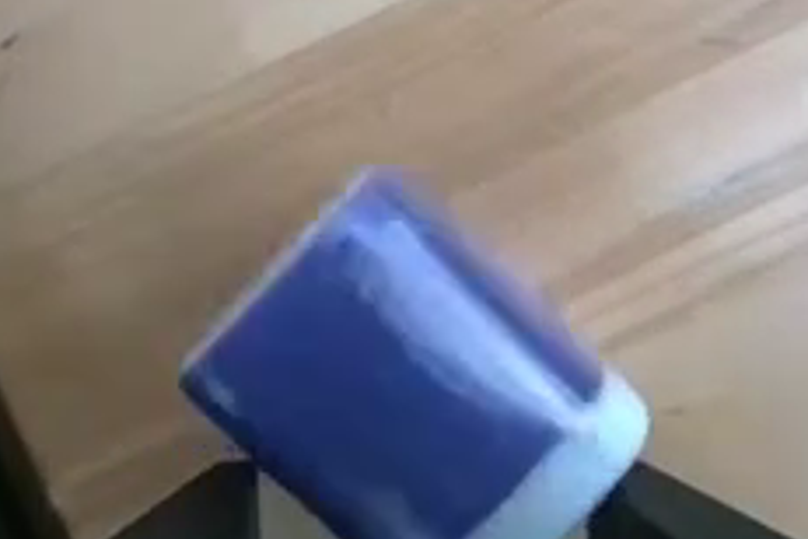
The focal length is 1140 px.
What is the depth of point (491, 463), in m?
0.089
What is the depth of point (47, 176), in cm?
12.7
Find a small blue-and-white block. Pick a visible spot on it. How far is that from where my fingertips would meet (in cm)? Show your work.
Where the fingertips would meet: at (433, 502), depth ≈ 11.0 cm
Small blue-and-white block: at (407, 393), depth ≈ 9.0 cm
Forward = object depth − fingertip depth = 9.0 − 11.0 = -2.0 cm
Right of the fingertips ≈ -0.4 cm
Down from the fingertips ≈ -1.2 cm
Distance = √(forward² + right² + down²) = √((-2.0)² + (-0.4)² + (-1.2)²) = 2.4 cm
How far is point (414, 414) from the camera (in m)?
0.089
